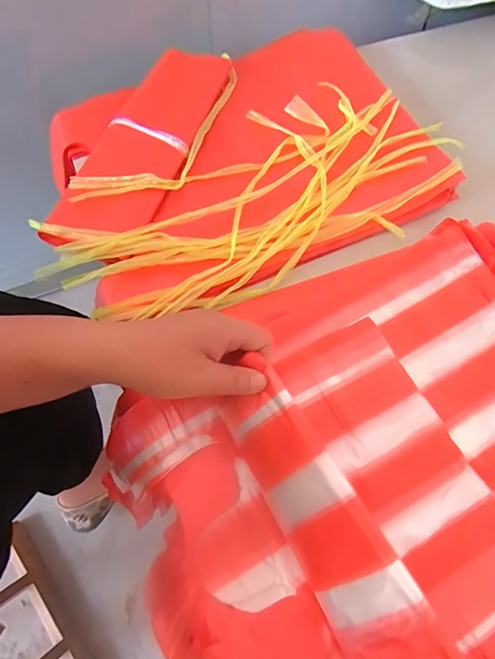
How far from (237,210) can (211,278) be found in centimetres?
10.0

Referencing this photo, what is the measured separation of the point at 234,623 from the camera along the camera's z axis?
311mm

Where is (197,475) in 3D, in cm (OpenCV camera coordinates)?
(-4.5, 13.3, 36.5)

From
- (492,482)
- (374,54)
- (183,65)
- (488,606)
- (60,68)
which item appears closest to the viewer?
(488,606)

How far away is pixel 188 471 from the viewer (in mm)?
364

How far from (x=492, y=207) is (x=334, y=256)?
24.9cm

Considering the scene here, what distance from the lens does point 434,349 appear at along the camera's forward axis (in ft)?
1.35

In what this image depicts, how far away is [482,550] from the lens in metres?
0.34

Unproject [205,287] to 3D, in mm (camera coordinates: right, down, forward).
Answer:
(-47, -47, 446)

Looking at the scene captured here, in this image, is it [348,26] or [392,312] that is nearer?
[392,312]

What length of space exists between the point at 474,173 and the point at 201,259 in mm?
411

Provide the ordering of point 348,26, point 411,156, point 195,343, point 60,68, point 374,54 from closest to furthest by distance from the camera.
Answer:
point 195,343
point 411,156
point 374,54
point 348,26
point 60,68

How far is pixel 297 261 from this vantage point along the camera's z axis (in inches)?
18.69

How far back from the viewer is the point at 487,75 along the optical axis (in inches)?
28.05

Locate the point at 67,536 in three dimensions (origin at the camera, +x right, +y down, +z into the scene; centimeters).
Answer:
(-33.4, 38.4, 74.4)

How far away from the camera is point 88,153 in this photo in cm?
54.6

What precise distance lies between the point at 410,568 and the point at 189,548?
18.3 cm

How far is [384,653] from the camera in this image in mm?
275

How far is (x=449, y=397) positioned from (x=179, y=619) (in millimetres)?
308

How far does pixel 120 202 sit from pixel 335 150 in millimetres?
283

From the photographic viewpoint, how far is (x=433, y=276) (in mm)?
429

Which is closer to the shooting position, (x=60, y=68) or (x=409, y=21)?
(x=409, y=21)
